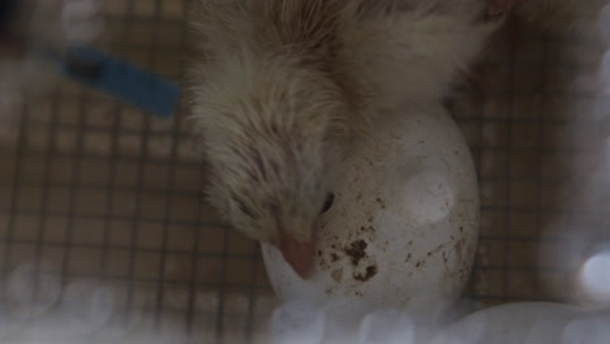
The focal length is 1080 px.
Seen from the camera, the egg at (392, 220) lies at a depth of 22.9 centimeters.
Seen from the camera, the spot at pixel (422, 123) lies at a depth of 23.6 centimeters.
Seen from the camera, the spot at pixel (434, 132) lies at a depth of 23.6 centimeters.
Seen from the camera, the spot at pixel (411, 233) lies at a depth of 22.9 centimeters.
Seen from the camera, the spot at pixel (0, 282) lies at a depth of 30.3 centimeters.
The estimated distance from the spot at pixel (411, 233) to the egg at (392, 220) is 0.5 centimeters.
